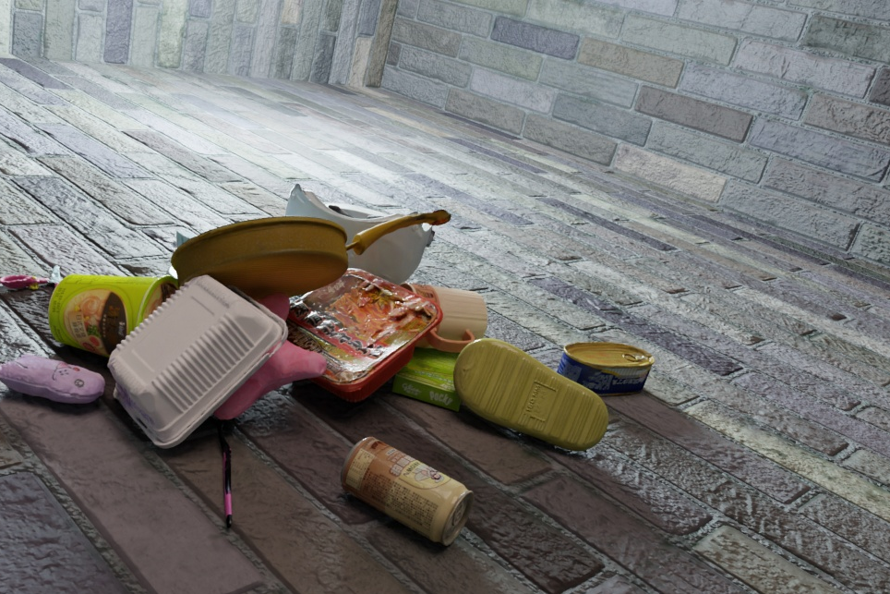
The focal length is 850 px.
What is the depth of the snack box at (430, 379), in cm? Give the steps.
Edges: (391, 388), (454, 388)
Physical size ~ 8.1 cm
Apparent size = 454 - 391 = 63 px
Depth = focal length * physical size / apparent size = 850 * 8.1 / 63 = 109.3 cm
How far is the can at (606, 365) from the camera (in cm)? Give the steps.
Edges: (561, 356), (647, 378)
Physical size ~ 12.2 cm
Apparent size = sqrt((647 - 561)**2 + (378 - 356)**2) = 89 px
Depth = focal length * physical size / apparent size = 850 * 12.2 / 89 = 116.5 cm
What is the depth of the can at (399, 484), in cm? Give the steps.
Edges: (347, 456), (465, 523)
Physical size ~ 12.6 cm
Apparent size = sqrt((465 - 347)**2 + (523 - 456)**2) = 136 px
Depth = focal length * physical size / apparent size = 850 * 12.6 / 136 = 78.8 cm
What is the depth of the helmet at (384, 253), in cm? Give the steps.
Edges: (285, 210), (423, 256)
Physical size ~ 22.0 cm
Apparent size = sqrt((423 - 285)**2 + (256 - 210)**2) = 145 px
Depth = focal length * physical size / apparent size = 850 * 22.0 / 145 = 129.0 cm
